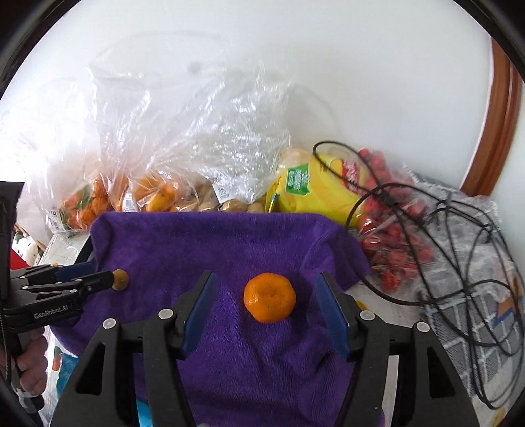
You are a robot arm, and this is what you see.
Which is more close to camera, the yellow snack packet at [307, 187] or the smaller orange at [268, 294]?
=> the smaller orange
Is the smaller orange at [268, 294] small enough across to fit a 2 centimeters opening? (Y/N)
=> N
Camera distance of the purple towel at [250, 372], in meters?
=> Maybe 0.137 meters.
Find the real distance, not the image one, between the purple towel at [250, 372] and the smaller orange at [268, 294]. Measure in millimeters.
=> Estimated: 74 millimeters.
